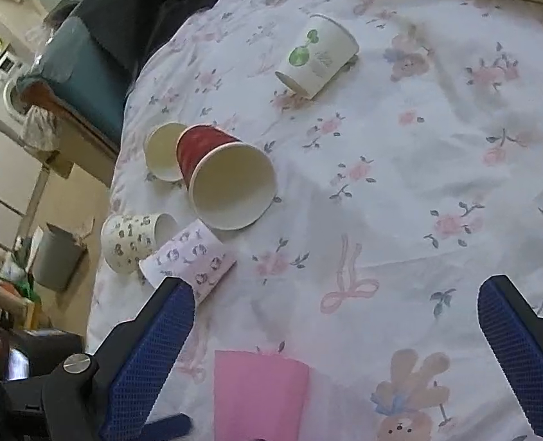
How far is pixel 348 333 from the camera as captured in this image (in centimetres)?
28.1

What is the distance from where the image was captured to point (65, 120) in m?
0.633

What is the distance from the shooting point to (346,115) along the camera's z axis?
390 millimetres

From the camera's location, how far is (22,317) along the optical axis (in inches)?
54.71

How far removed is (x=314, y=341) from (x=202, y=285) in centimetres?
11.2

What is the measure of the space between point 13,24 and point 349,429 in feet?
11.122

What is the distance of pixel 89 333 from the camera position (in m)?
0.438

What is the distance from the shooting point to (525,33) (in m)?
0.280

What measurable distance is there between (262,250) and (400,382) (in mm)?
176

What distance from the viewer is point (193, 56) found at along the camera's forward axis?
0.648 metres

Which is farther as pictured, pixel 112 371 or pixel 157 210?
pixel 157 210

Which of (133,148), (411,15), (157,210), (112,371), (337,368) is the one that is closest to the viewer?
(112,371)

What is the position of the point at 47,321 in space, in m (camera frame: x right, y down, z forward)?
(-1.035, 0.477, 1.563)

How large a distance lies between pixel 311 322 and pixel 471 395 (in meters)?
0.136

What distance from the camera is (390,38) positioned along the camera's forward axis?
0.406 m

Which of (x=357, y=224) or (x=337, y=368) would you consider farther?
(x=357, y=224)

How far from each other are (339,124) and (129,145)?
361 mm

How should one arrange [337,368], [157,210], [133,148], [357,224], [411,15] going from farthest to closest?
[133,148]
[157,210]
[411,15]
[357,224]
[337,368]

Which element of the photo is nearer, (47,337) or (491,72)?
(47,337)

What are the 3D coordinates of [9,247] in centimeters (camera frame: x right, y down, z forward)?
(-171.9, 22.8, 217.4)

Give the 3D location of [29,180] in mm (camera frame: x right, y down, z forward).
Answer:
(-1739, -220, 2429)

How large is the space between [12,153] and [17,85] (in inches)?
90.36

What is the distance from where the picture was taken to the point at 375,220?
0.312 meters
